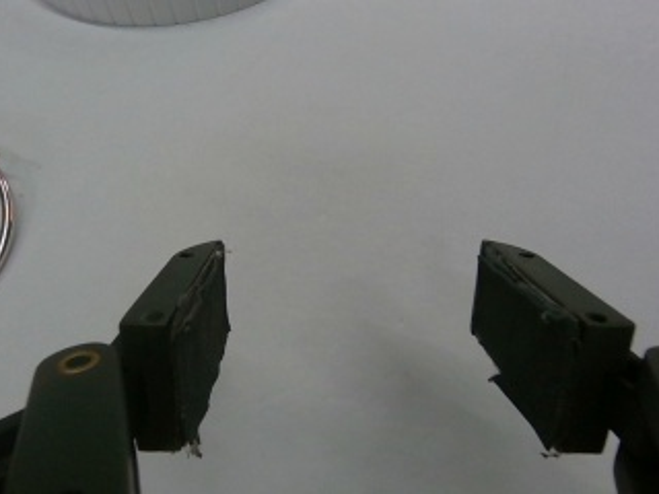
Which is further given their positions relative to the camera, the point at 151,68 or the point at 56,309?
the point at 151,68

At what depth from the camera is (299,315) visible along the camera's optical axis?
137 millimetres

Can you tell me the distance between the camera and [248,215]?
0.16 metres

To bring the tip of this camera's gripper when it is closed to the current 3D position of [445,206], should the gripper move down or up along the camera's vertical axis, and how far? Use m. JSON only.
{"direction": "up", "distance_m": 0.023}

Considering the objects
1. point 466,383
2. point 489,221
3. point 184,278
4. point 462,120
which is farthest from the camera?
point 462,120

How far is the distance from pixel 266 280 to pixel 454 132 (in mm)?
95

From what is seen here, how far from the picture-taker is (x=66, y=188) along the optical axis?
16.0 centimetres

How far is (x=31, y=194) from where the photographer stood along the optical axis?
15.9 cm

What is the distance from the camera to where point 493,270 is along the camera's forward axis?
0.298 ft

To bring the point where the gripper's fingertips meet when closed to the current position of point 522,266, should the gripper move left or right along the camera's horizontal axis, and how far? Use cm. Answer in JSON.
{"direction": "right", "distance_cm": 3.3}

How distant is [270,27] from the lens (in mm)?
210

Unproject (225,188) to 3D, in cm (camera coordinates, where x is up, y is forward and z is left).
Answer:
(2.1, 16.1, 3.8)

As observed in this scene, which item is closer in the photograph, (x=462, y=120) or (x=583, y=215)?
(x=583, y=215)

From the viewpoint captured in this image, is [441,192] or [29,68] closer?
[441,192]

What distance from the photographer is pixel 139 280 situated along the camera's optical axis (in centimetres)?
14.2

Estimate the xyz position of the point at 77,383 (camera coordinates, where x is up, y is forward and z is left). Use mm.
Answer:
(-19, 60, 35)

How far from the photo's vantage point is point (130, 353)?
6.7 cm

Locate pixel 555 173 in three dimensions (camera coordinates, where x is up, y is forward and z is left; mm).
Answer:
(27, 167, -83)

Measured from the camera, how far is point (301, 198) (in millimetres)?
159

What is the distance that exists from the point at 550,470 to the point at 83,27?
10.13 inches

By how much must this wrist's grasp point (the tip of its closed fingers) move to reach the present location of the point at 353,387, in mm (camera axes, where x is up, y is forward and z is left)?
(-31, 13, -2)

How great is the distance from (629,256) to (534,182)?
0.128 feet

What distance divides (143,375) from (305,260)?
0.275 ft

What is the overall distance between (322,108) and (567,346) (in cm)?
13.9

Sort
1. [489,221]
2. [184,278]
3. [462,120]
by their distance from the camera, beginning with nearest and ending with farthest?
[184,278] < [489,221] < [462,120]

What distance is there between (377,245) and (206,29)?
0.458ft

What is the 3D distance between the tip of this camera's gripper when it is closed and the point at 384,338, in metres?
0.03
